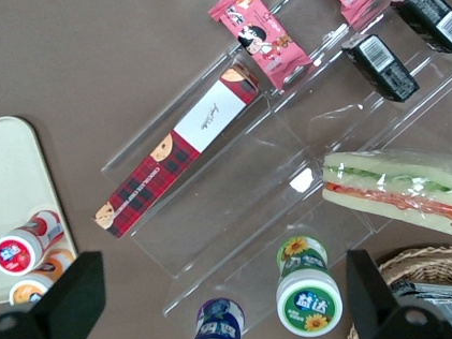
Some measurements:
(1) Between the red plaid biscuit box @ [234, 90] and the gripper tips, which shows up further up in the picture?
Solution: The red plaid biscuit box @ [234, 90].
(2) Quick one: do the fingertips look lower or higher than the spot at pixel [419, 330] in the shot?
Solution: Higher.
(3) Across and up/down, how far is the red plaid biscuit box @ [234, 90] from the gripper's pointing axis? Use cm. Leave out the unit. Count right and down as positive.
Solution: -1.3, -4.0
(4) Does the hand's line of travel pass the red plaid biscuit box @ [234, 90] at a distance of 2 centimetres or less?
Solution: No.
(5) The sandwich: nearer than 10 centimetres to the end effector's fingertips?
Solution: No.
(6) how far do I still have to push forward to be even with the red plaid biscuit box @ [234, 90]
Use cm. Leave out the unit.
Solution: 28.7
